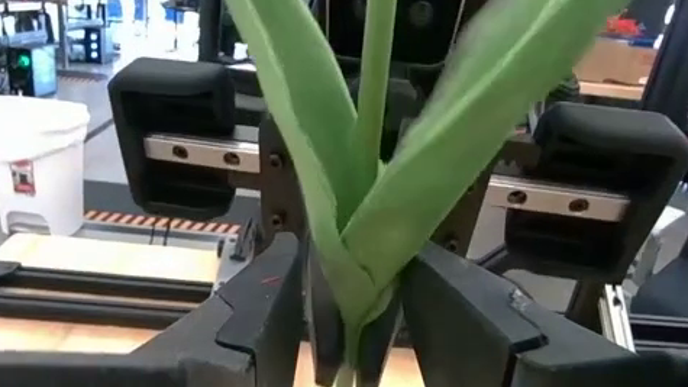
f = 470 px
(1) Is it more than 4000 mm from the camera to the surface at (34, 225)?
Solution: nope
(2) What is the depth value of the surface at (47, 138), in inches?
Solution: 75.1 in
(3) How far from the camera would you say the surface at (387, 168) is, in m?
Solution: 0.081 m
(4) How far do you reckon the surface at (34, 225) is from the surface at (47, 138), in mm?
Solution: 433 mm
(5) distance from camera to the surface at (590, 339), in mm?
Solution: 64 mm
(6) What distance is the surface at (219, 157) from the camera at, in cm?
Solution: 16.3 cm
